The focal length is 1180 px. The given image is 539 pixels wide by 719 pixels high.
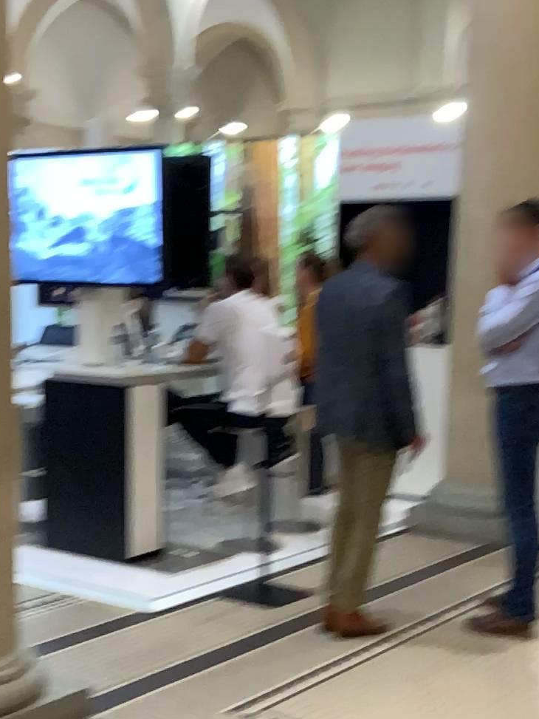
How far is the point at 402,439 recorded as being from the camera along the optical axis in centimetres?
481

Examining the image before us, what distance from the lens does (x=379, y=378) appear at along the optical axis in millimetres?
4775

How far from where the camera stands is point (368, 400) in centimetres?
476

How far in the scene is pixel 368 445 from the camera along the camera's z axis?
15.7ft

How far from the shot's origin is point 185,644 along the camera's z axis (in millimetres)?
4716
